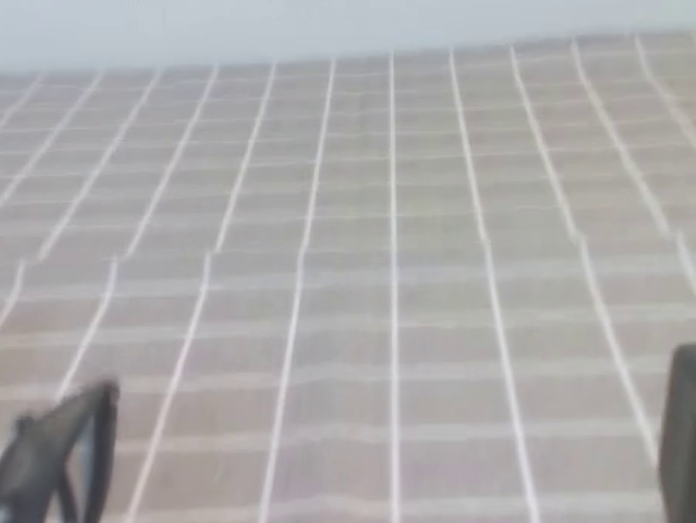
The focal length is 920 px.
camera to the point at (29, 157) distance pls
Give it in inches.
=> Roughly 26.8 in.
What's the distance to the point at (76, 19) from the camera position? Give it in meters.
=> Roughly 0.822 m.
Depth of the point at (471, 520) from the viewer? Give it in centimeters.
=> Roughly 33.8 cm.
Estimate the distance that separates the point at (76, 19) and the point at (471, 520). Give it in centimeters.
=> Roughly 63.9 cm.
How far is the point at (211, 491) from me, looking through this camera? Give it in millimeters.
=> Roughly 363 mm.
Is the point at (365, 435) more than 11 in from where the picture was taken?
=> Yes.
